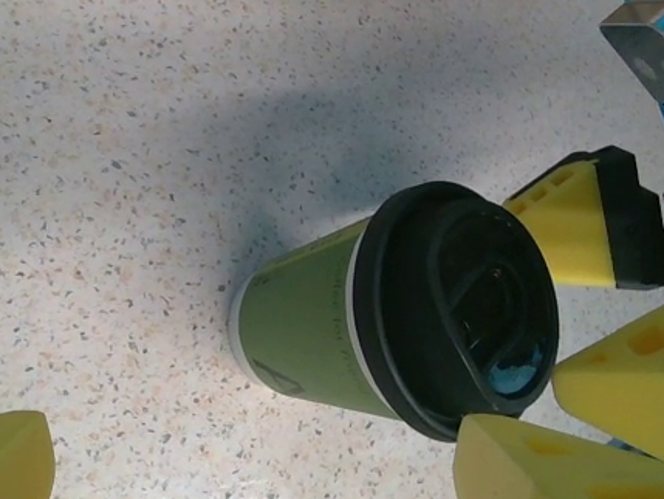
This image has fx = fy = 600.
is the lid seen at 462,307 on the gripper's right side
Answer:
Yes.
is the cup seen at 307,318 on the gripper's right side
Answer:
Yes.
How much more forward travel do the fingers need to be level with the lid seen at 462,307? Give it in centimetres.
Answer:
9.3 centimetres.
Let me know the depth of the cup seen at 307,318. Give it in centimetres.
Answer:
21.7 centimetres.
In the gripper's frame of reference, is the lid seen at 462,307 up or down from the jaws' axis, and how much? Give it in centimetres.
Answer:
Down by 3.9 centimetres.
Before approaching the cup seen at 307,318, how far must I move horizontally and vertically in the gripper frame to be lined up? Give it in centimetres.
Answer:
Right by 1.9 centimetres, then down by 5.6 centimetres.
